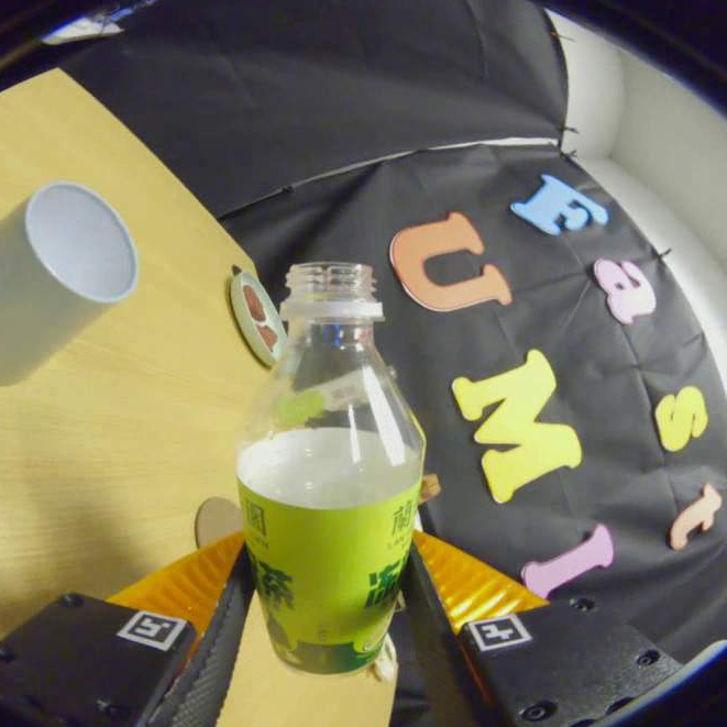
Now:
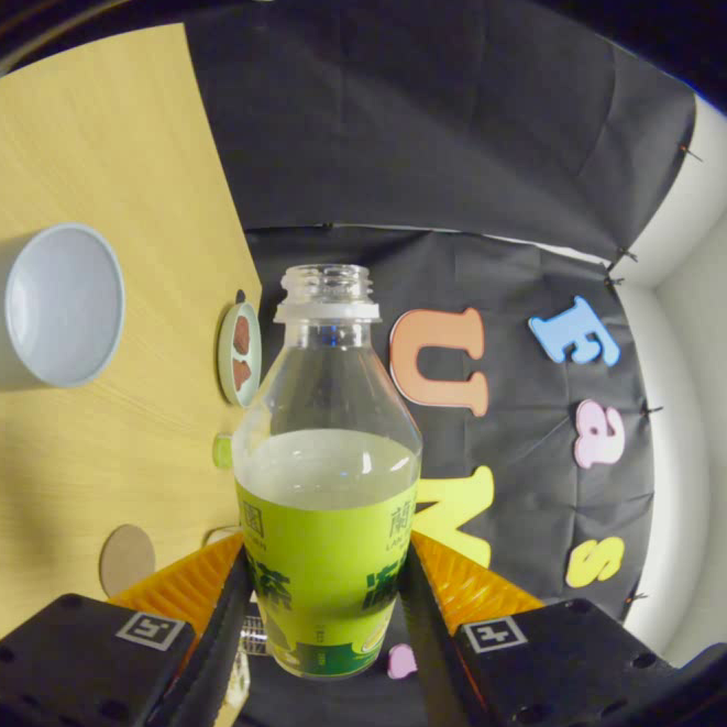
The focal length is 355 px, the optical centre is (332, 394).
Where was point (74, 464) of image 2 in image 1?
[136, 440]
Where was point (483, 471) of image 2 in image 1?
[534, 355]
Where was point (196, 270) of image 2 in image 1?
[182, 255]
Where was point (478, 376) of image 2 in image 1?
[489, 268]
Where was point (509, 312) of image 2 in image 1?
[490, 205]
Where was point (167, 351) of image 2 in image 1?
[189, 328]
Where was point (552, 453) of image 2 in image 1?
[591, 317]
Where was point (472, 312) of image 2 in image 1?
[456, 216]
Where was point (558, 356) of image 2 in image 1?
[553, 229]
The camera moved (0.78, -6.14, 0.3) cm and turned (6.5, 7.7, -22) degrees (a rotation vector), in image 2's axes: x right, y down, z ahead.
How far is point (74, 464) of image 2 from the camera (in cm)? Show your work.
Match in image 1: (136, 440)
Lens distortion: too large to triangulate
Depth by eye ≈ 21.3 cm
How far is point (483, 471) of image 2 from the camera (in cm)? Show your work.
Match in image 1: (534, 355)
Lens distortion: too large to triangulate
Depth by eye ≈ 82.2 cm
